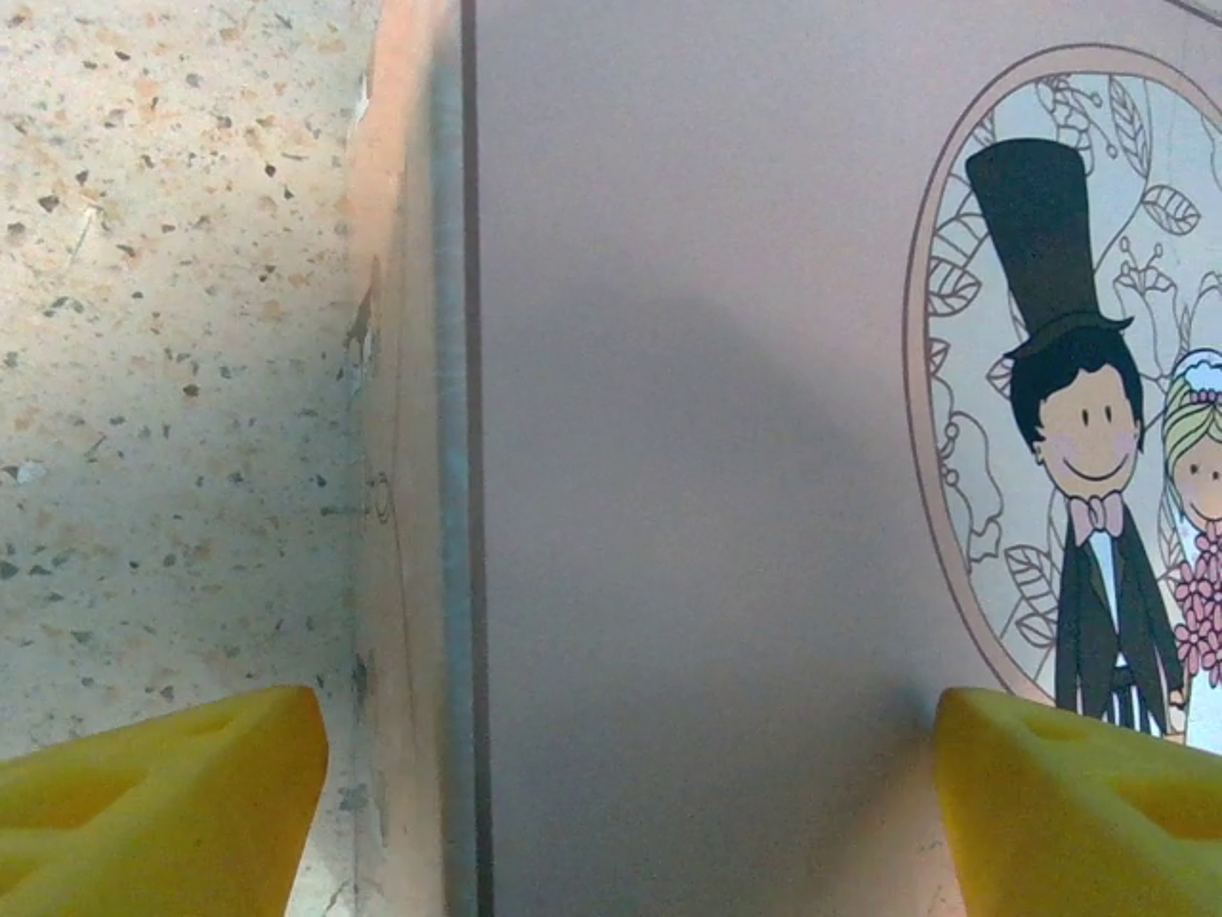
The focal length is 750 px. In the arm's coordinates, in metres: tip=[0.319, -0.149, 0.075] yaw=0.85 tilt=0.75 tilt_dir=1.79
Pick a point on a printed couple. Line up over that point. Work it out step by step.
Printed couple: at (1108, 459)
Spot straight below the gripper: (621, 730)
Offset right in the image ≈ 0.083 m
Offset up in the image ≈ 0.038 m
Image right, in the arm's axes = (cos(yaw), sin(yaw)) = (cos(0.85), sin(0.85)) = (0.660, 0.751)
Image up, in the arm's axes = (-sin(yaw), cos(yaw)) = (-0.751, 0.660)
Move = offset right × image right + offset up × image up = 0.083 × (0.660, 0.751) + 0.038 × (-0.751, 0.660) = (0.026, 0.087) m
Goal = tip + move = (0.319, -0.149) + (0.026, 0.087) = (0.345, -0.062) m
Distance to move = √(0.026² + 0.087²) = 0.091 m
Lined up to begin with (within 0.02 m)? 0.091 ≥ 0.02, so no
